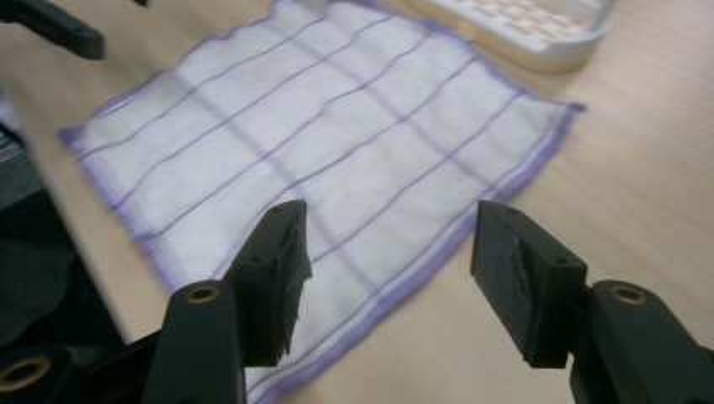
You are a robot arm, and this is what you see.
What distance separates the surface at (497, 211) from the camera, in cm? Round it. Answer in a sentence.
In this image, the depth of the surface at (497, 211) is roughly 9 cm.
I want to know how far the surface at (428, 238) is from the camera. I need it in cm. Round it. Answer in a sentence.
The surface at (428, 238) lies at roughly 20 cm from the camera.
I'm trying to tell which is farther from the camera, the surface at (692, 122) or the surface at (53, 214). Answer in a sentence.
Between the surface at (692, 122) and the surface at (53, 214), the more distant from the lens is the surface at (53, 214).
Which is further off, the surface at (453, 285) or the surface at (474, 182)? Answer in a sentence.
Of the pair the surface at (453, 285) and the surface at (474, 182), the one farther out is the surface at (474, 182).
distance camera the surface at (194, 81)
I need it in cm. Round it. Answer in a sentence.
The range from the camera to the surface at (194, 81) is 28 cm.
